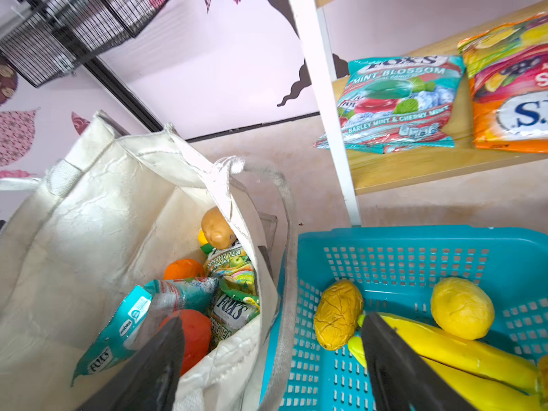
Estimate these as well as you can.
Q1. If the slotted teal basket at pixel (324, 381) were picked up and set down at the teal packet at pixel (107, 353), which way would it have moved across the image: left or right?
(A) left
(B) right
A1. (A) left

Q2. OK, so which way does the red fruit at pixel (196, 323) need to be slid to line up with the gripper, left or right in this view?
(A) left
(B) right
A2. (B) right

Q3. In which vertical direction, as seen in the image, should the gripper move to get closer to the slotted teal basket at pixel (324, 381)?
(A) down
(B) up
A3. (A) down

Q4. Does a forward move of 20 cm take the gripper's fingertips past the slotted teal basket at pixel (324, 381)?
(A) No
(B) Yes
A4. (B) Yes

